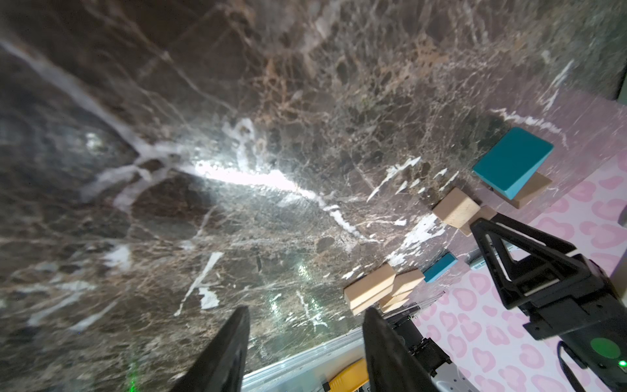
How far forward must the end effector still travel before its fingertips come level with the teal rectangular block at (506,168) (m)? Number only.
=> 0.100
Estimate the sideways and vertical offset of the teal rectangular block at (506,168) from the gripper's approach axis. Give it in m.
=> right: 0.157 / up: 0.029
